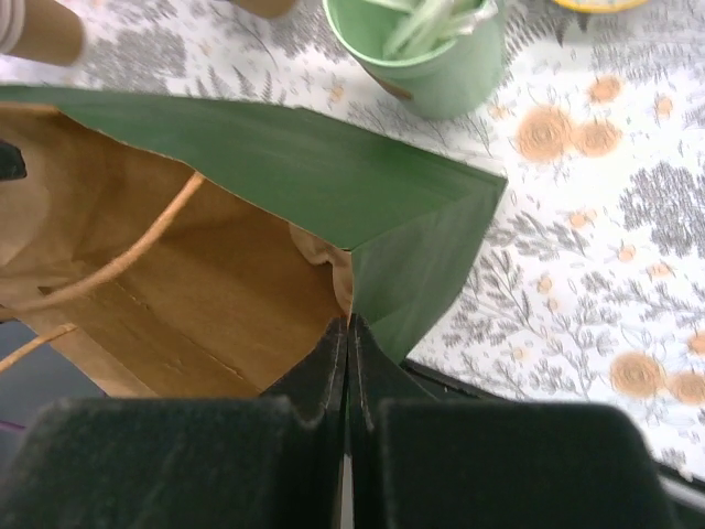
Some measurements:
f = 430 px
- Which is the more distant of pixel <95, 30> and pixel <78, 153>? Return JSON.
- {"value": "pixel <95, 30>"}
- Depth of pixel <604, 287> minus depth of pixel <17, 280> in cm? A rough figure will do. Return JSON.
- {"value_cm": 12}
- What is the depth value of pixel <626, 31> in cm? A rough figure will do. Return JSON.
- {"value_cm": 34}
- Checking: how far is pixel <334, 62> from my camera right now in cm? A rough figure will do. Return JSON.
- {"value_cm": 42}
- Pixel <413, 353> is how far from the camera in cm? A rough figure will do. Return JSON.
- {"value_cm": 43}
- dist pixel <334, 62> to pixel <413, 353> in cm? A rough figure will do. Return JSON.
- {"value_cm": 30}
